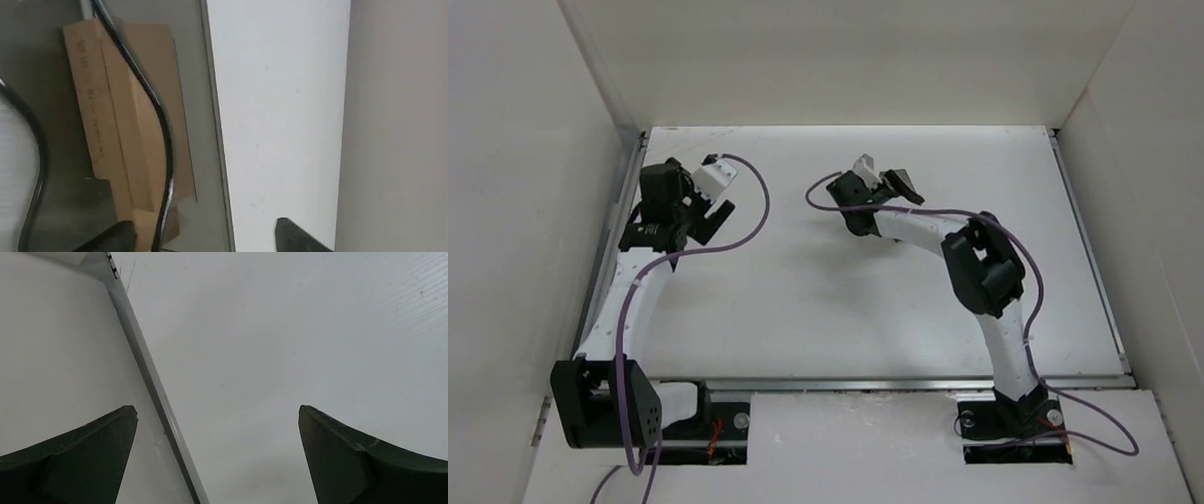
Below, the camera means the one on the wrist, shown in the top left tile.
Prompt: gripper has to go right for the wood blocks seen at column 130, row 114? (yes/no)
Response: No.

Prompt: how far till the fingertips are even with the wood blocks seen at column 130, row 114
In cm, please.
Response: 4.4

